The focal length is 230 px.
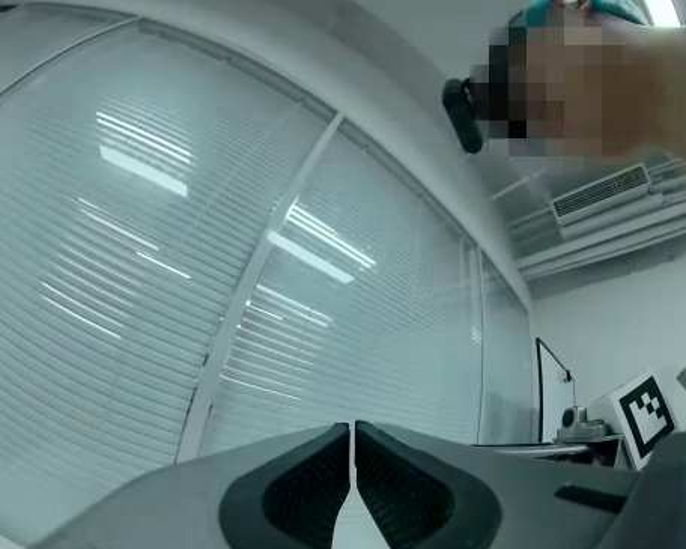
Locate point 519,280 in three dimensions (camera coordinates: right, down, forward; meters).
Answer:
(1.577, 0.007, 1.750)

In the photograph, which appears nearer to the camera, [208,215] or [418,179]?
[208,215]

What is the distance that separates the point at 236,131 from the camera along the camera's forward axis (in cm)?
59.7

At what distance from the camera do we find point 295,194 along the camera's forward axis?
61.3cm

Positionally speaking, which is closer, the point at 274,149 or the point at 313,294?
the point at 313,294

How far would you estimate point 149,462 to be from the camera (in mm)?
242

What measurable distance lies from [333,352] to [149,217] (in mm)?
523

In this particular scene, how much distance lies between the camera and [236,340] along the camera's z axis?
16.80 inches

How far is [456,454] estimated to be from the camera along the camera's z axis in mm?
60

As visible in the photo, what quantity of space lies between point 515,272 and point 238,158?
2113mm

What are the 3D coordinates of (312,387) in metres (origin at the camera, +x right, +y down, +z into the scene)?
(-0.072, 0.260, 0.480)

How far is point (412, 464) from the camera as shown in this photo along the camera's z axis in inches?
2.29

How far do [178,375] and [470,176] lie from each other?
6.998ft

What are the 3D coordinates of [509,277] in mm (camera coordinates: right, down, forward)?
(1284, -12, 1546)

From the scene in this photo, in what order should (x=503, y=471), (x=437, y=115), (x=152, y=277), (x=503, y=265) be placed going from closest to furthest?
(x=503, y=471) → (x=152, y=277) → (x=503, y=265) → (x=437, y=115)

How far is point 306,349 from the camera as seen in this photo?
50.7 centimetres

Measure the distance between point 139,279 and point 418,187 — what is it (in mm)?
1151

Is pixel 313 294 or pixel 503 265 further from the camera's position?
pixel 503 265

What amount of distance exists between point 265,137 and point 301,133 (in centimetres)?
15.4

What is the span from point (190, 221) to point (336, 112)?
30.79 inches

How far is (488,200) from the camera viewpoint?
1.80 meters

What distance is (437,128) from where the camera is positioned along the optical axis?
1640mm

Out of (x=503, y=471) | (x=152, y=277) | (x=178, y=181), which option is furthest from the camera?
(x=178, y=181)
